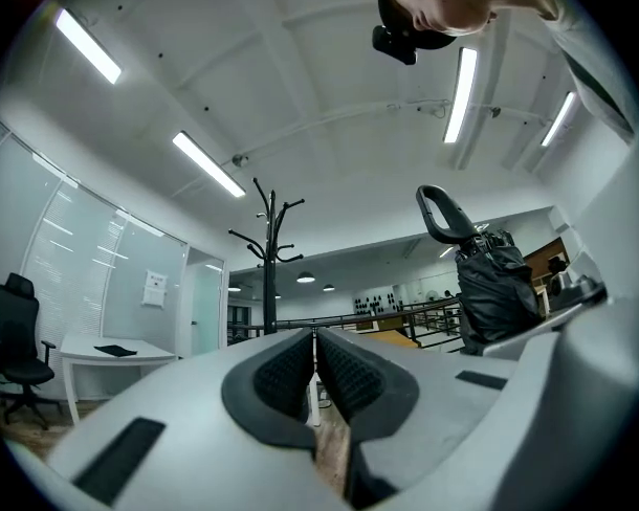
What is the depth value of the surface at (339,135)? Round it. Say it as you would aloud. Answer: two hundred twenty-seven centimetres
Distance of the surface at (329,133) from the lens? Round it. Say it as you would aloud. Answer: two hundred twenty-two centimetres
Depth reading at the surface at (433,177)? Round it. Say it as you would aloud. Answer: two hundred eighty-one centimetres
